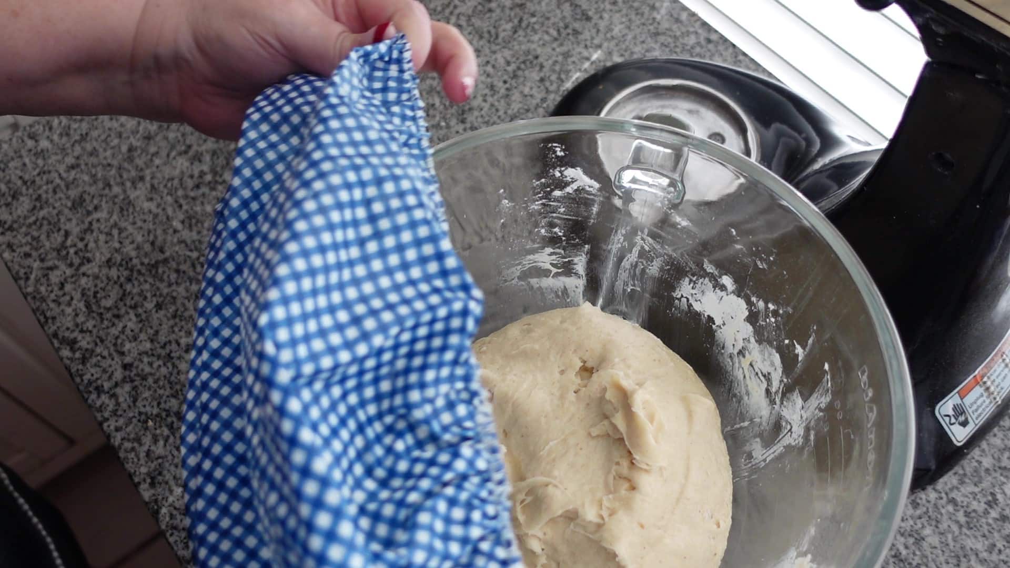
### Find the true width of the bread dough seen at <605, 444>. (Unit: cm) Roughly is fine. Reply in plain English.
The width of the bread dough seen at <605, 444> is 12 centimetres.

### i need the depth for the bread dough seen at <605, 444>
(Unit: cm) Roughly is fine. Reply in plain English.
The bread dough seen at <605, 444> is at a depth of 35 centimetres.

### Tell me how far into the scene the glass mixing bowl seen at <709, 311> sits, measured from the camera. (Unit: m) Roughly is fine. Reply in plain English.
The glass mixing bowl seen at <709, 311> appears at a camera distance of 0.40 metres.

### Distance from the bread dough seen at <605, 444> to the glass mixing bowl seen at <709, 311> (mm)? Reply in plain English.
The Euclidean distance from the glass mixing bowl seen at <709, 311> to the bread dough seen at <605, 444> measures 89 millimetres.

